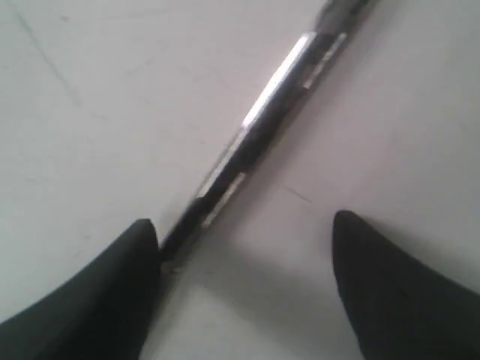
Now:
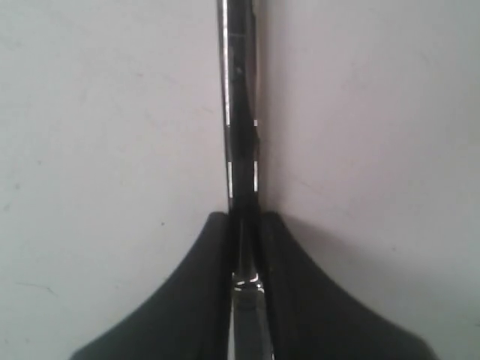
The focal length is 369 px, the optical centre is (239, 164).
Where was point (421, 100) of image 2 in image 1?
[427, 153]
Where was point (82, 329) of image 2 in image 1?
out of view
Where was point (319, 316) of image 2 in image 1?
on the gripper
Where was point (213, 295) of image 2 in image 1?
on the gripper
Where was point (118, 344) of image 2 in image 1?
on the gripper
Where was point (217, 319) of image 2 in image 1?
on the gripper
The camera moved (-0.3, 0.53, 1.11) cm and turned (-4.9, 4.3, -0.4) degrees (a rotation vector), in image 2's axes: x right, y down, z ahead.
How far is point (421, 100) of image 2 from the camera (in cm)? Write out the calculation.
In image 1: (427, 153)
Lens distortion: small
Without the rotation = (427, 153) rotated by (4.9, -4.3, 0.4) degrees = (394, 123)
Parallax in x = 394 − 421 = -27 px
Pixels from centre = 394 − 239 = 155 px
Depth = (focal length × move right − pixels from centre × move ahead) ÷ parallax = (369 × (-0.3) − 155 × 1.11) ÷ (-27) = (-110.7 − 172.05) ÷ (-27) = -282.75 ÷ (-27) = 10.5 cm
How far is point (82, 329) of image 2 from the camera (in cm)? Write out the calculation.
In image 1: out of view, so can't triangulate
Estimated depth ≈ 13.1 cm
